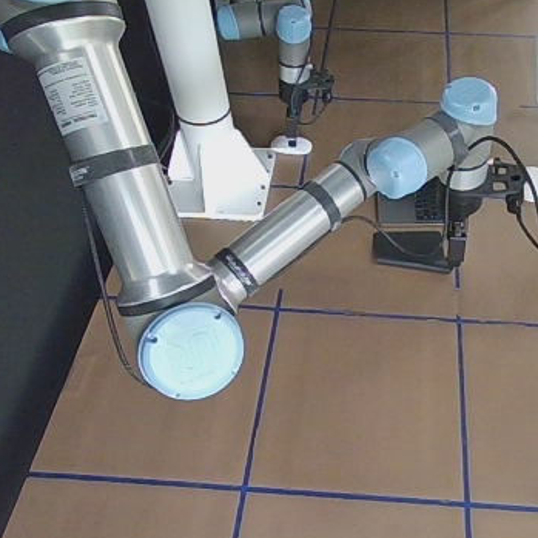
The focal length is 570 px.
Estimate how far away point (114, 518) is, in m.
0.994
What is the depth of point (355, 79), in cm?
177.6
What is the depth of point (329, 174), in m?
0.850
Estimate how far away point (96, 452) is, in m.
1.065
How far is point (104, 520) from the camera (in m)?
0.991
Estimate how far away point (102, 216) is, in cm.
61.2
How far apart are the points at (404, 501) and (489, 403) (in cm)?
26.5
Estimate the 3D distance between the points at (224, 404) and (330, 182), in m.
0.508
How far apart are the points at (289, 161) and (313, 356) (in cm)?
63.0
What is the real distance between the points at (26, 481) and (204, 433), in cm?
32.4
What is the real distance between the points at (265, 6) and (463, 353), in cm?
92.3
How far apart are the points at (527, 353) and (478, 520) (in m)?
0.376
